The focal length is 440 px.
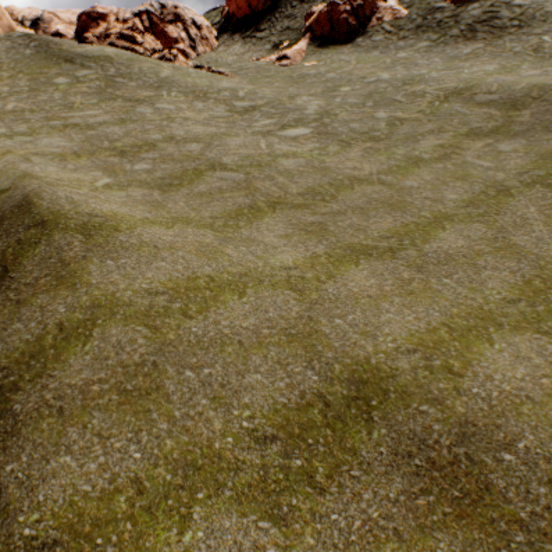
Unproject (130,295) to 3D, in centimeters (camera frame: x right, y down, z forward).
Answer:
(-280, 36, 825)

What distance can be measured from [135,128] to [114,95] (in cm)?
523

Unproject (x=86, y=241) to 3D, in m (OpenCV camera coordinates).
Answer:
(-4.18, -0.77, 9.40)

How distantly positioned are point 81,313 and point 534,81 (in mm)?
21272

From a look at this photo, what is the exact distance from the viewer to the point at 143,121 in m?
18.7

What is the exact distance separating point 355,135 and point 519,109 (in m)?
6.37

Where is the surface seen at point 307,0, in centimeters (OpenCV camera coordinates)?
(273, -2436, 3826)

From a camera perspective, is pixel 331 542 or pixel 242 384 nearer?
pixel 331 542

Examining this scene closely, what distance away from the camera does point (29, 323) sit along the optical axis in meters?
7.90

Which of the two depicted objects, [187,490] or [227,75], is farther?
[227,75]

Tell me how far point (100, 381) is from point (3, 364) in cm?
199

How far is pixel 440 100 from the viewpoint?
20.4m

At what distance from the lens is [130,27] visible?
30.3 meters

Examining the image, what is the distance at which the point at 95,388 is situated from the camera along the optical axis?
262 inches

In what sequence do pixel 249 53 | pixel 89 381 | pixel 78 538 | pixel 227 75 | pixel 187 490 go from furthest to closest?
pixel 249 53, pixel 227 75, pixel 89 381, pixel 187 490, pixel 78 538

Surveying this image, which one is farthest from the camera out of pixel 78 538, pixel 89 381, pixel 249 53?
pixel 249 53

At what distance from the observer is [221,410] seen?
22.3ft

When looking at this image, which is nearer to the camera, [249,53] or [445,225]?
[445,225]

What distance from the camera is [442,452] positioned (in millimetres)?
6838

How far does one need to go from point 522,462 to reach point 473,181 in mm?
9921

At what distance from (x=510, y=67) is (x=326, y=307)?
20.3 m

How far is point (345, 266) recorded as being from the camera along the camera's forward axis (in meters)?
10.5

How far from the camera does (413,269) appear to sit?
10548 mm
